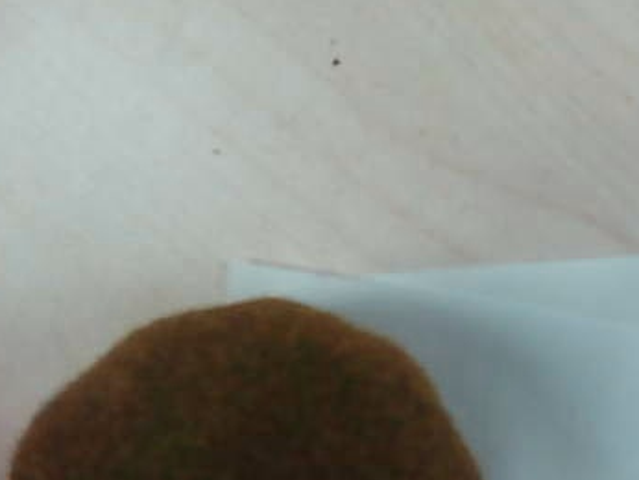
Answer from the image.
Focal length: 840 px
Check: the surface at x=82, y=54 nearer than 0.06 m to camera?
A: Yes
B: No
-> B
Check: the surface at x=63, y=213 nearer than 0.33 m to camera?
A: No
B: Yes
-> B
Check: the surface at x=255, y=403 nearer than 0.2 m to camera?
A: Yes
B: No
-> A
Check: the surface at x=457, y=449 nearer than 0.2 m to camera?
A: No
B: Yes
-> B
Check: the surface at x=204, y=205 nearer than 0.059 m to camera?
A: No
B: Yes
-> A
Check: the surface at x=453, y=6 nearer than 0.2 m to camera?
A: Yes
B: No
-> A
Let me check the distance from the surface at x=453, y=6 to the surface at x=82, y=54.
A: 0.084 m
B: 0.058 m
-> B
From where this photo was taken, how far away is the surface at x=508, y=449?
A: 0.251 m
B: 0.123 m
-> B
